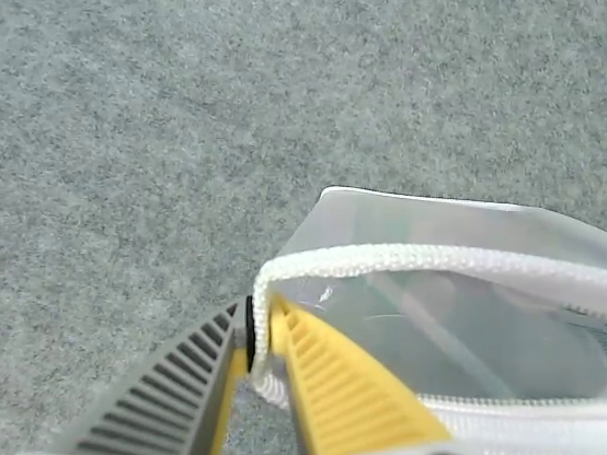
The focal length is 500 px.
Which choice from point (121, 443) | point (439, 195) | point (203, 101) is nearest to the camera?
point (121, 443)

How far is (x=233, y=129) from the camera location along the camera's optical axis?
306 millimetres

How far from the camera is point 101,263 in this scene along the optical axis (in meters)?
0.28

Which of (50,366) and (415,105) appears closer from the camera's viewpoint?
(50,366)

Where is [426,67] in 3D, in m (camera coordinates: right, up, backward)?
(0.082, 0.107, -0.339)

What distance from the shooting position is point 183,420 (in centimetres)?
8.8

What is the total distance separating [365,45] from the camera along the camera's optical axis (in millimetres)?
331

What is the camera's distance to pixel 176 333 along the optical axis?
28.4cm

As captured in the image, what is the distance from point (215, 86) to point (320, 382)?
24.0 centimetres

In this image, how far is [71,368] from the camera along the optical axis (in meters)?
0.27

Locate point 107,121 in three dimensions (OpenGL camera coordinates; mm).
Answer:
(-115, 62, -290)

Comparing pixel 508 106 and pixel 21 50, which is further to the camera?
pixel 508 106

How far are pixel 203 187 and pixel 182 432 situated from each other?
0.736 feet

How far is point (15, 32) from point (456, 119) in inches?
10.93

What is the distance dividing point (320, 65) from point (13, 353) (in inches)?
9.81

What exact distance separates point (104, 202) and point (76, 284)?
0.05 m

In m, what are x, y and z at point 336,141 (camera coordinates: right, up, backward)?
(0.021, 0.055, -0.319)

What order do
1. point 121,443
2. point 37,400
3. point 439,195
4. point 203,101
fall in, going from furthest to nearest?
1. point 439,195
2. point 203,101
3. point 37,400
4. point 121,443

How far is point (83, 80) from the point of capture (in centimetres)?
29.0

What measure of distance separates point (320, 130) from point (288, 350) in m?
0.22

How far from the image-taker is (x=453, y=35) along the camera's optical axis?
346 mm

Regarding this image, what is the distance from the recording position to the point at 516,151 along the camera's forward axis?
1.138 feet
